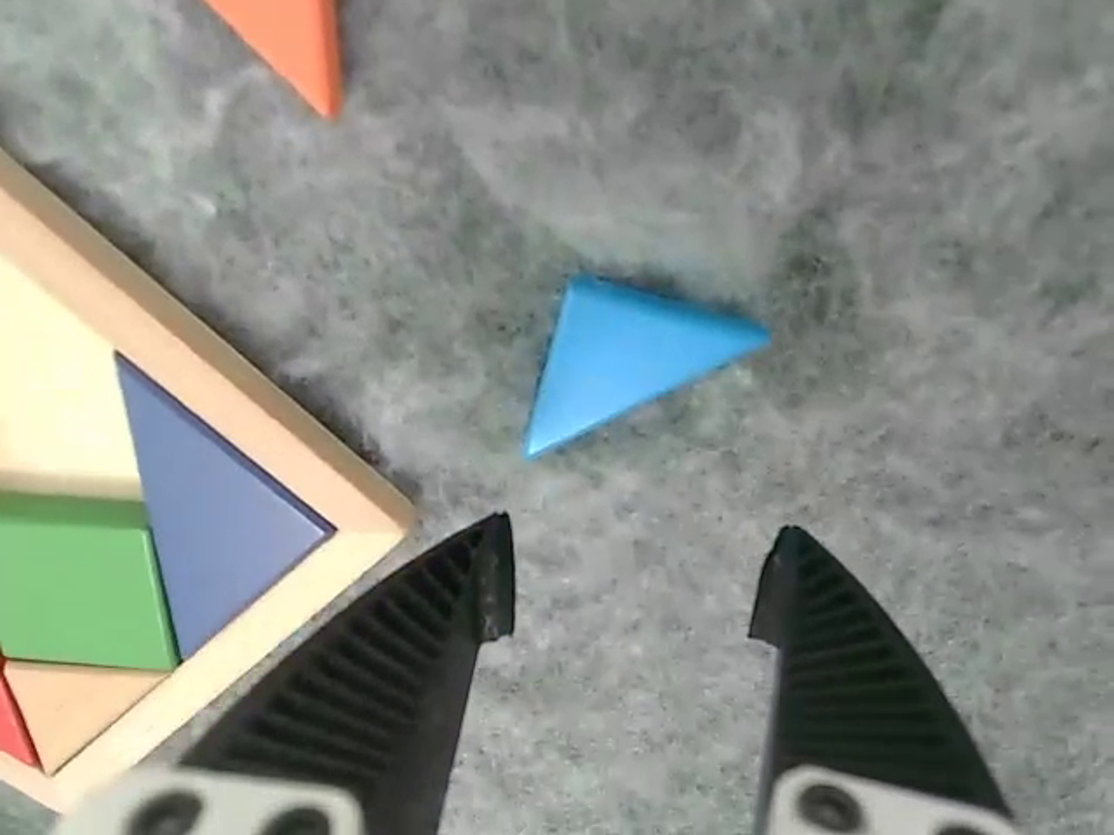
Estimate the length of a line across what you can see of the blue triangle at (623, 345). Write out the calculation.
Real size ~ 2.4 cm
Edge pixels: (589, 275), (650, 400)
Size in the image = sqrt((650 - 589)**2 + (400 - 275)**2) = 139 px
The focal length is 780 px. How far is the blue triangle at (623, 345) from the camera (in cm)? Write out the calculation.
Depth = focal length * real size / size in the image = 780 * 2.4 / 139 = 13.5 cm
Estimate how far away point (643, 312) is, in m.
0.128
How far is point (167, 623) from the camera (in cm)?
15.5
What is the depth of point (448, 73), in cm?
12.0
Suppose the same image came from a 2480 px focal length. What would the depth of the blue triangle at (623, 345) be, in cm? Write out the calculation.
Depth = focal length * real size / size in the image = 2480 * 2.4 / 139 = 42.8 cm
